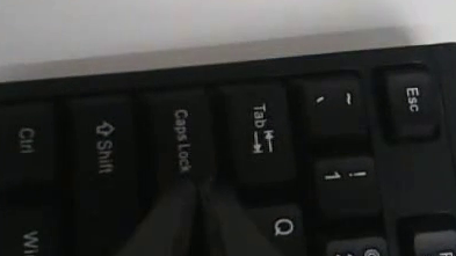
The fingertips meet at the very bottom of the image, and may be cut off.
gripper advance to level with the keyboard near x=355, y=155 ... 2.3cm
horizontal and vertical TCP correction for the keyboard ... 3.9cm right, 1.1cm up
